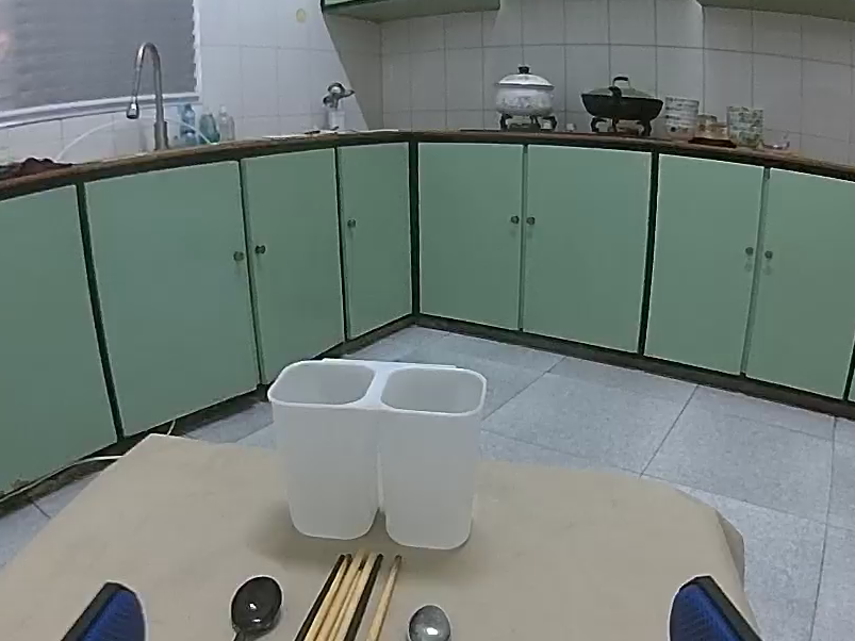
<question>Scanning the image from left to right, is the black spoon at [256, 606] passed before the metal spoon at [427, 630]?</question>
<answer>yes</answer>
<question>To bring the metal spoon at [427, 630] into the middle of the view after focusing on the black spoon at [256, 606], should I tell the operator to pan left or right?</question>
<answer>right</answer>
